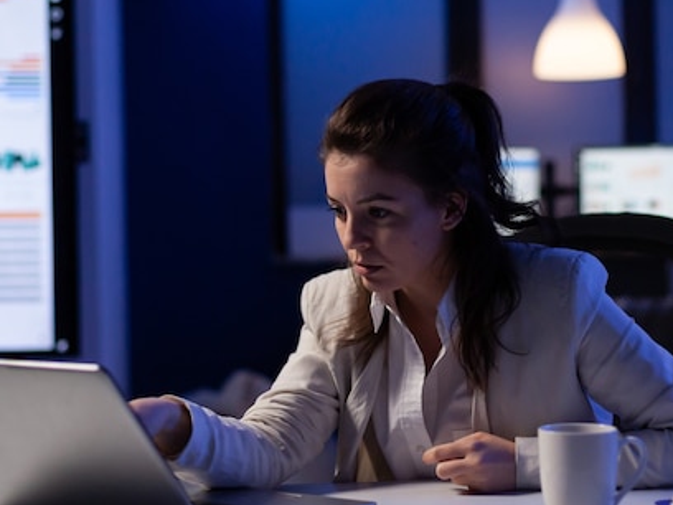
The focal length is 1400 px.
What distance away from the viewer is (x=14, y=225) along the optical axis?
294cm

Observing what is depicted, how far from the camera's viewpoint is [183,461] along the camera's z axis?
5.01 ft

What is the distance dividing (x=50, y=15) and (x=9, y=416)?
69.8 inches

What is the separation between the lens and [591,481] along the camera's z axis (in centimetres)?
132

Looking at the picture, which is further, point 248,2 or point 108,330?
point 248,2

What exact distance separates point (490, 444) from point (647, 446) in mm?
184

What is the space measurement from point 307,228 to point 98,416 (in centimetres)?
444

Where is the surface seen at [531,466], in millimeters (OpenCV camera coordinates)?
(217, 237, 1553)

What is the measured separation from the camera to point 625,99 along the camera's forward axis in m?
5.74

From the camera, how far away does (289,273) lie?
5.56m

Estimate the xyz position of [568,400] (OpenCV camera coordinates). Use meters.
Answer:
(0.29, 0.18, 1.74)

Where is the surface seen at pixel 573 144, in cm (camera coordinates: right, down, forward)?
(98, -45, 577)

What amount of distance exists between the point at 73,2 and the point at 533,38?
316 centimetres

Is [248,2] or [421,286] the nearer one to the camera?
[421,286]

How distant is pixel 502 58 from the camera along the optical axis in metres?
5.74

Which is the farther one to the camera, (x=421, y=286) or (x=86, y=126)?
(x=86, y=126)

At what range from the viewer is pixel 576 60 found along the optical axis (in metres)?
5.22

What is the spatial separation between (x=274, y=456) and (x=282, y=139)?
4056 mm

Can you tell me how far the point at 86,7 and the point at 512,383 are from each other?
6.34 ft

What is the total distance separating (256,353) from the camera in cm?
555

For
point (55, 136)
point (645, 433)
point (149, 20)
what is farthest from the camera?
point (149, 20)

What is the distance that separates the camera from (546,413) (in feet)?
5.72

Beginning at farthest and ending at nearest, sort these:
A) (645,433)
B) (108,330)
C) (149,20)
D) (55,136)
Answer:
(149,20) > (108,330) > (55,136) > (645,433)
